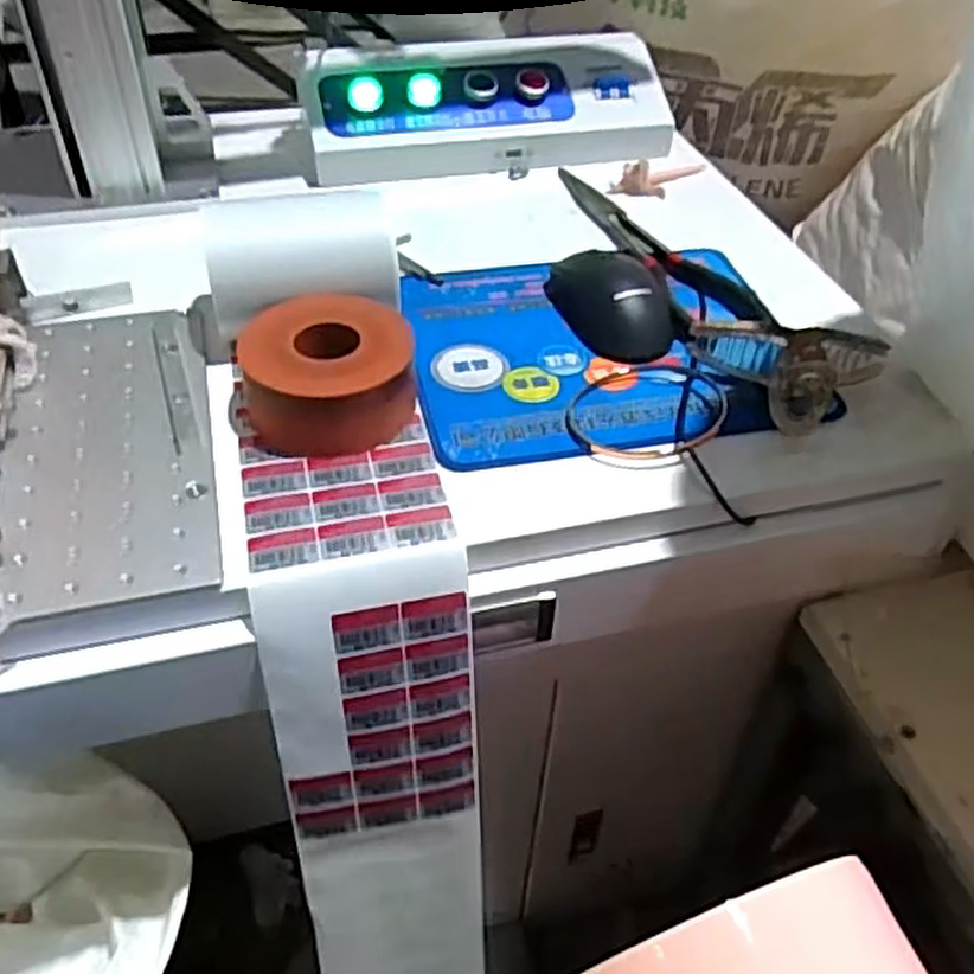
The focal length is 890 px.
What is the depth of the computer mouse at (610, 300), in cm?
59.8
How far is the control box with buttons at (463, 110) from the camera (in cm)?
80.3
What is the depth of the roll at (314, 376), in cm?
51.6
